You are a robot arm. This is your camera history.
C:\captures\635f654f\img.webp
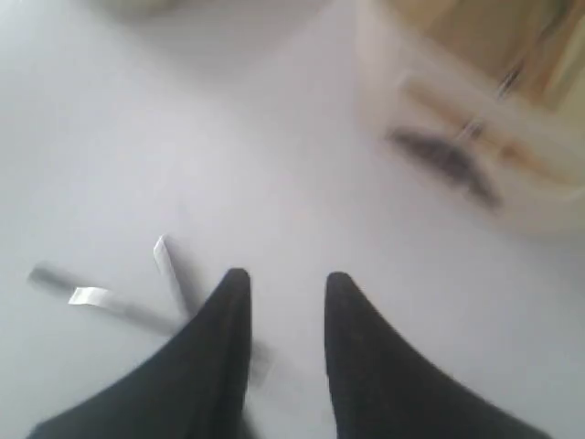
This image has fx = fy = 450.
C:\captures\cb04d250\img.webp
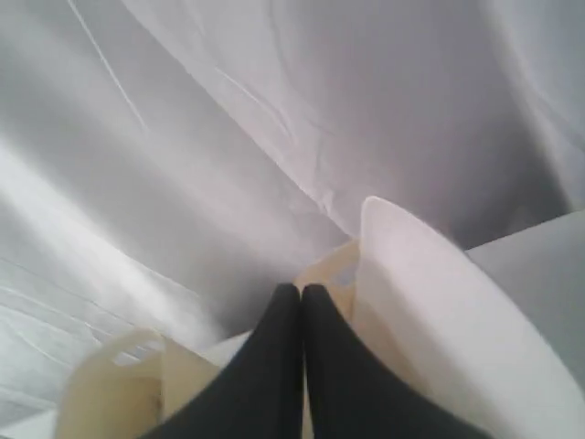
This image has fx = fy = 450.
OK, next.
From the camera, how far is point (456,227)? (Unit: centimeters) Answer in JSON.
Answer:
{"value_cm": 59.8}
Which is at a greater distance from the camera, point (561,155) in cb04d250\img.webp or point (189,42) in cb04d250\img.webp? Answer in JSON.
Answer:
{"value": "point (561,155) in cb04d250\\img.webp"}
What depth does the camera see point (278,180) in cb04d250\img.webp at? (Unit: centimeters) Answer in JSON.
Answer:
{"value_cm": 53.5}
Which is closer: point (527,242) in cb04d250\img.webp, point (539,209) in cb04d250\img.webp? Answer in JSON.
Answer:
{"value": "point (527,242) in cb04d250\\img.webp"}
